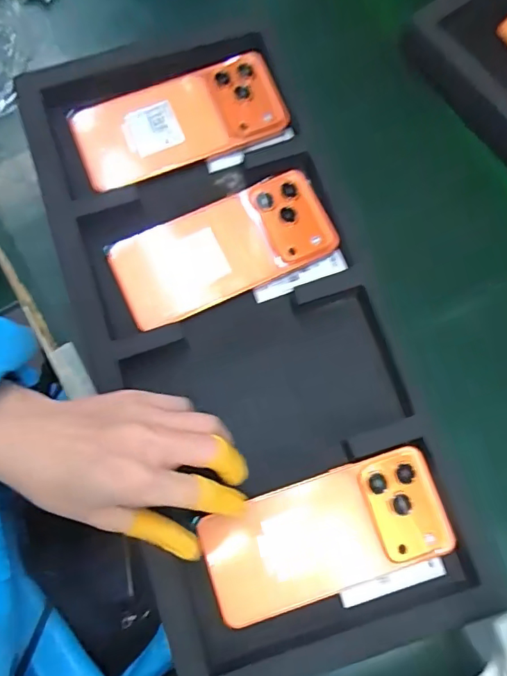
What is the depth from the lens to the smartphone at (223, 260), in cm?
36.7
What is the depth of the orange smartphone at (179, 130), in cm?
38.8
